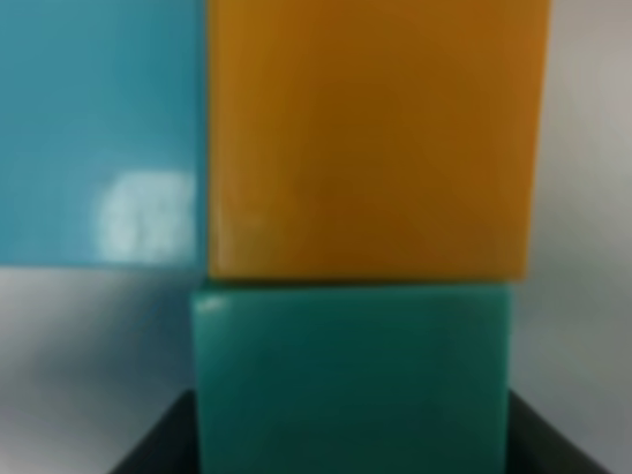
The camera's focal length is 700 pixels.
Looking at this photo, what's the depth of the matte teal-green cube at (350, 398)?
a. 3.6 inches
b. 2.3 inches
a. 3.6 inches
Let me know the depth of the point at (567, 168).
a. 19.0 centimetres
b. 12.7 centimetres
b. 12.7 centimetres
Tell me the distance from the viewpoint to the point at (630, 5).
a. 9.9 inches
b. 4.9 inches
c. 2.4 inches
b. 4.9 inches
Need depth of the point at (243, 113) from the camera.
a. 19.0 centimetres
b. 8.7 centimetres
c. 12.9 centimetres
b. 8.7 centimetres
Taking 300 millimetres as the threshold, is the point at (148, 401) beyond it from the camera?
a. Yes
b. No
b. No
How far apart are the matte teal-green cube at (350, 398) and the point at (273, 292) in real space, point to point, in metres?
0.017 metres
